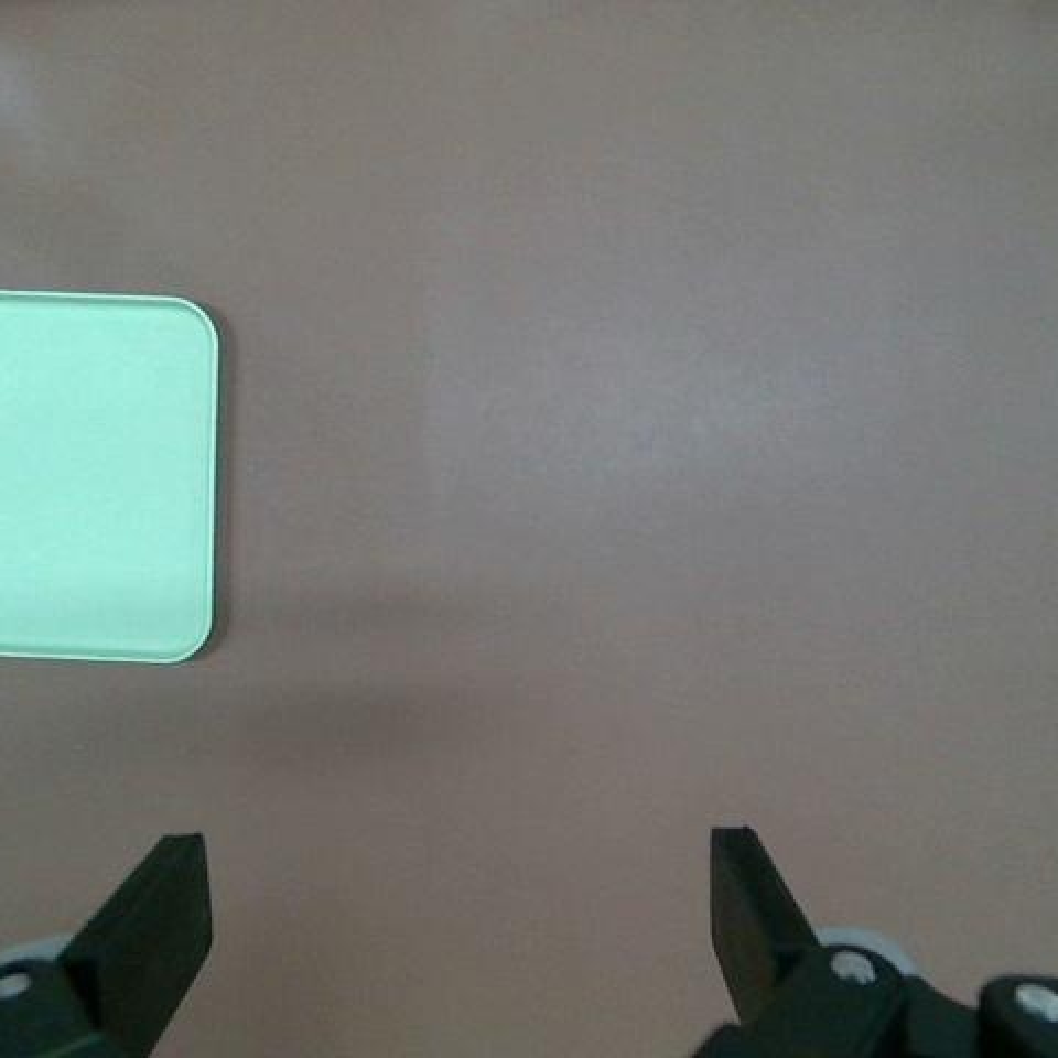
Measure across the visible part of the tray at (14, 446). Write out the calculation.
Actual span ≈ 26.4 cm
Opposite edges: (1, 654), (15, 295)
Span in pixels = √((15 - 1)² + (654 - 295)²) = 359 px
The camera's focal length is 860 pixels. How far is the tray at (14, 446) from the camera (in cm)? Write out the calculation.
Depth = focal length × actual span / span in pixels = 860 × 26.4 / 359 = 63.2 cm
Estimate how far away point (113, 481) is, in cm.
62.2
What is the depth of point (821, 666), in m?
0.63
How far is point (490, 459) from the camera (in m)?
0.62
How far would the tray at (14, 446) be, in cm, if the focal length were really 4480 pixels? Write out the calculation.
Depth = focal length × actual span / span in pixels = 4480 × 26.4 / 359 = 329.4 cm
